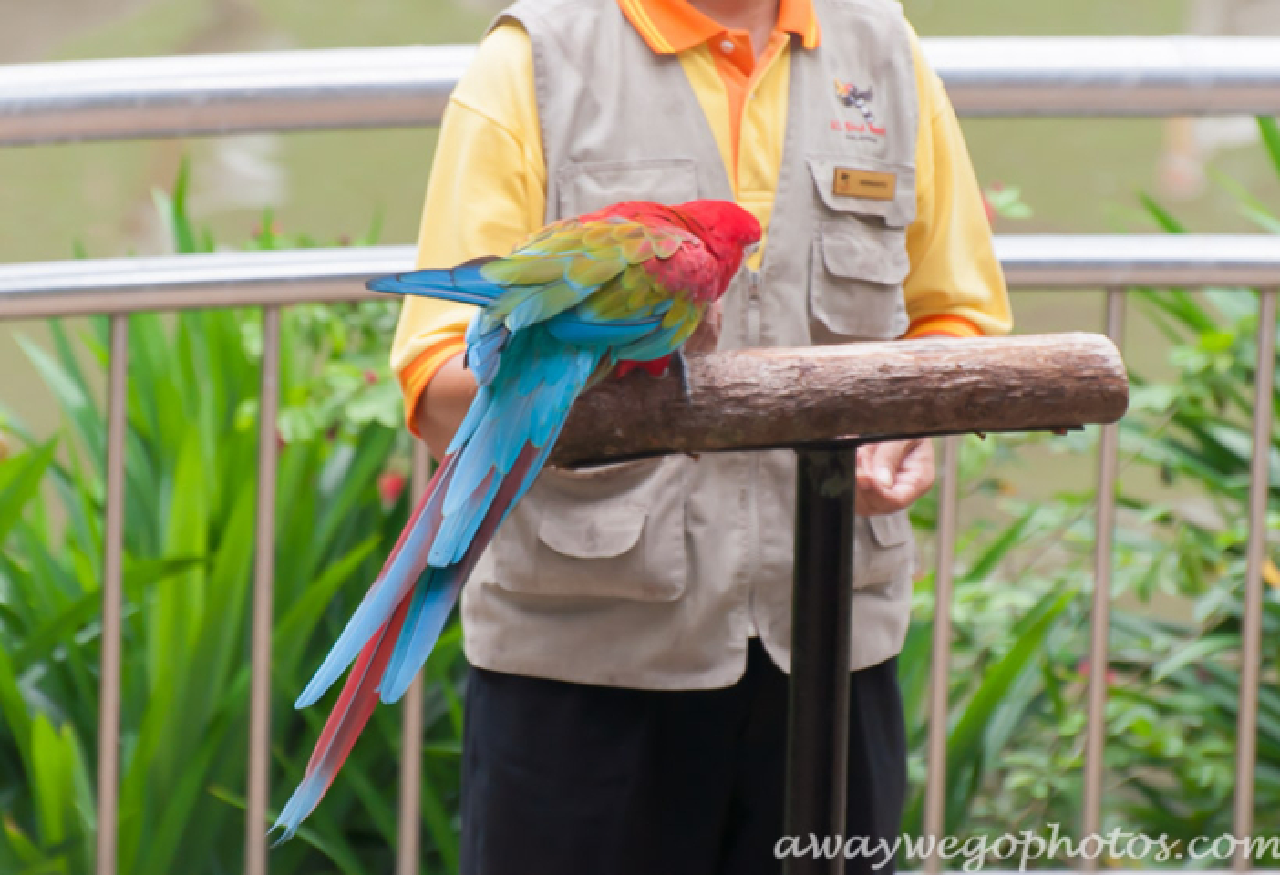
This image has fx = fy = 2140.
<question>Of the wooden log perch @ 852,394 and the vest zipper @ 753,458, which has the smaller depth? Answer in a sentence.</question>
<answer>Pretty sure it's the wooden log perch.</answer>
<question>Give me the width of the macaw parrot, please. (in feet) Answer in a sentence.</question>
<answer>My estimate is 0.7 feet.</answer>
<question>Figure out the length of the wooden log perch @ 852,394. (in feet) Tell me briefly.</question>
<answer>Somewhere around 1.6 feet.</answer>
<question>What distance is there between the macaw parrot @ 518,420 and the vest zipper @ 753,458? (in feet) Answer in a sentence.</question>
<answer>My estimate is 1.7 feet.</answer>
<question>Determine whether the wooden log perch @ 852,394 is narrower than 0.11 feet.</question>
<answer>no</answer>
